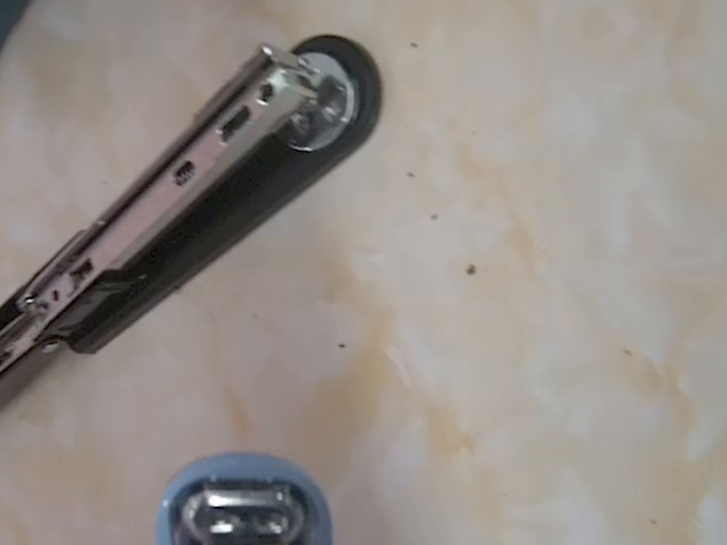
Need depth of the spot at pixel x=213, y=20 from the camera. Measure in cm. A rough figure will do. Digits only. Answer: 24
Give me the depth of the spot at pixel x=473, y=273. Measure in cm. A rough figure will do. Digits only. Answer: 22
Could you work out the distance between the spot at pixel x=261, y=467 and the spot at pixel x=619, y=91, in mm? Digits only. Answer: 141
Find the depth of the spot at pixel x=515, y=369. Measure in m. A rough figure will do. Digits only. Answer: 0.21
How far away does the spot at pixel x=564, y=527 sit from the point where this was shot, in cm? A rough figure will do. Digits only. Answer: 21
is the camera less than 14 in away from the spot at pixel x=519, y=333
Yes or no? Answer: Yes.
